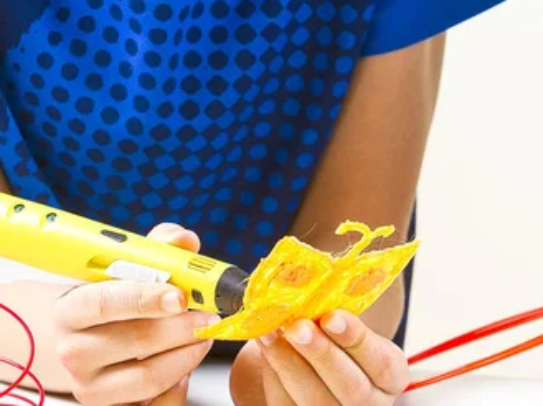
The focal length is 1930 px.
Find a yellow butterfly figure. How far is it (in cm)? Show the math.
Position in the image: (312, 283)
Edge pixels: (197, 330), (418, 241)
Apparent size = sqrt((418 - 197)**2 + (330 - 241)**2) = 238 px
Real size ~ 10.2 cm
Distance from the camera = focal length * real size / apparent size = 1930 * 10.2 / 238 = 82.7 cm
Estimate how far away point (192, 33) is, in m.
1.079
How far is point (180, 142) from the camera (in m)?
1.107
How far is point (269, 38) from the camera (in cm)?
110.0
